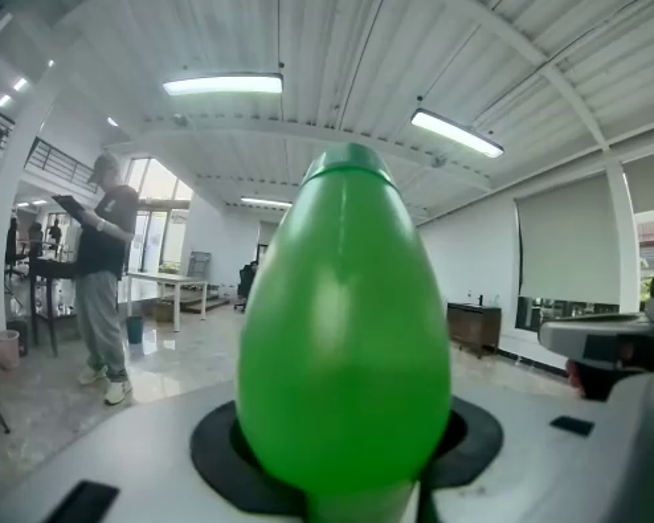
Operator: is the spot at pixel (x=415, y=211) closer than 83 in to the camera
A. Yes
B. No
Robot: B. No
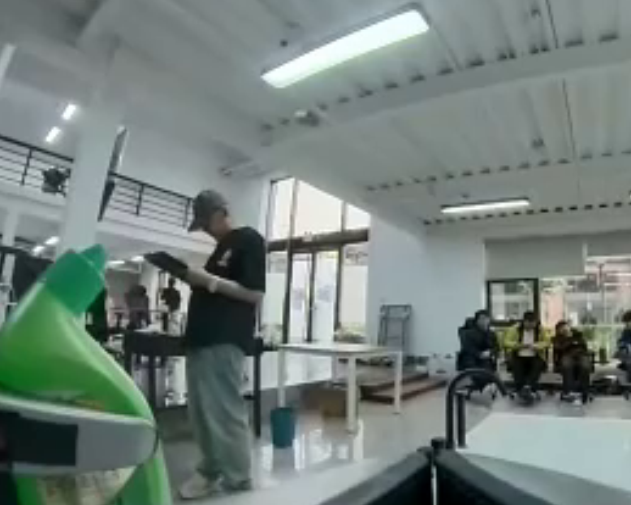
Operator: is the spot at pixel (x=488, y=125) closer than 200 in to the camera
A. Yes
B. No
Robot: A. Yes
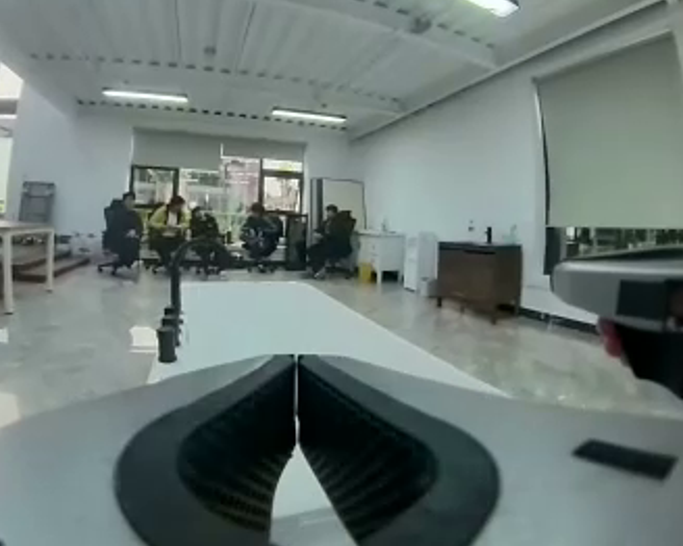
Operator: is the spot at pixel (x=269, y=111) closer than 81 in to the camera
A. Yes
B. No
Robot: B. No
